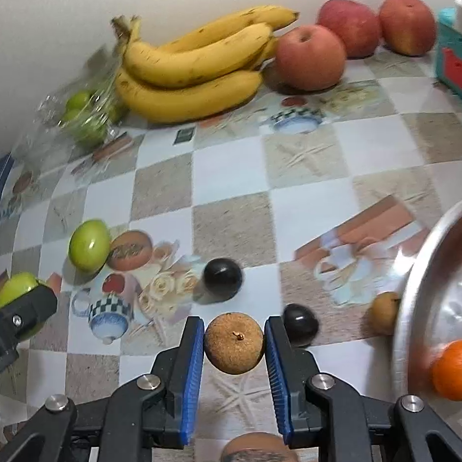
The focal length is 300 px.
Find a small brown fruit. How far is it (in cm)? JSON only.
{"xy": [233, 335], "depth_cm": 11.3}
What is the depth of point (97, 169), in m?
0.322
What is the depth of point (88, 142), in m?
0.336
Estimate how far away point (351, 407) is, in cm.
6.5
